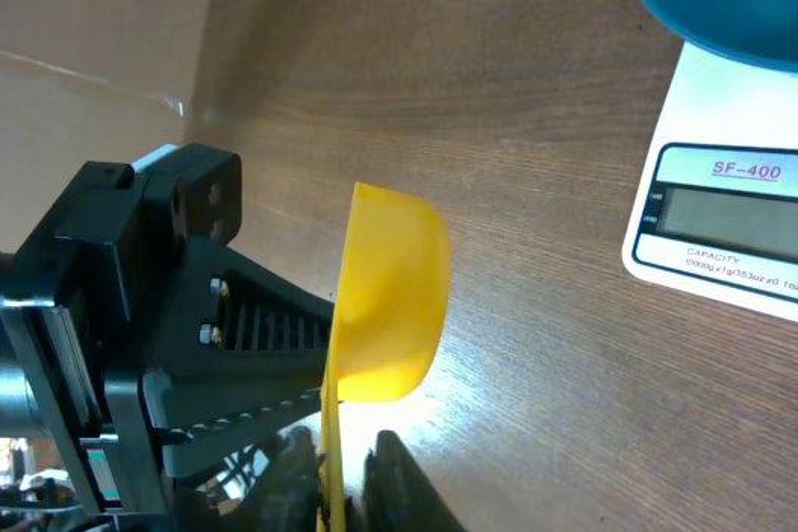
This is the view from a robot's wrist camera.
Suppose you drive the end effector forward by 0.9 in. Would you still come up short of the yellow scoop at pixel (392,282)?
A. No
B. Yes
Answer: B
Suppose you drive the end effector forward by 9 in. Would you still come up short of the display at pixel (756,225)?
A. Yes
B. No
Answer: B
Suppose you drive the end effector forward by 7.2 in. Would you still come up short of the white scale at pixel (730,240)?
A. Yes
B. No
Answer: B
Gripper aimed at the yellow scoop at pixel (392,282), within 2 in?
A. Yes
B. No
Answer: A
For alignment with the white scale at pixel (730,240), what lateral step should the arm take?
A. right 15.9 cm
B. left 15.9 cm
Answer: A
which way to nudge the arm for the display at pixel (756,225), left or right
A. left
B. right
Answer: B
